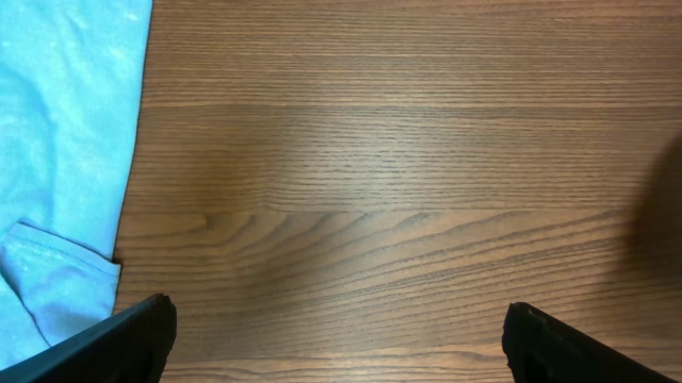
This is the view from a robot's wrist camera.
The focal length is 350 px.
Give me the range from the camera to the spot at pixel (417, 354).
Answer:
30.3 centimeters.
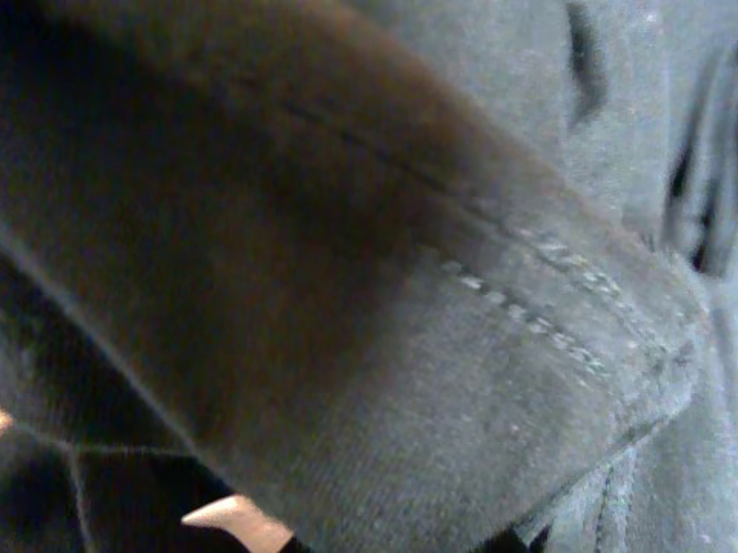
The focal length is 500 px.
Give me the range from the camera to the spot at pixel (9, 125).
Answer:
6.7 centimeters.
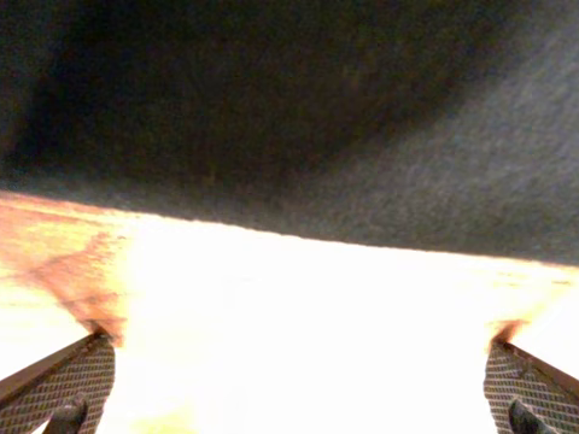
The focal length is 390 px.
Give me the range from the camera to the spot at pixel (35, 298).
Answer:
8.4 centimeters.
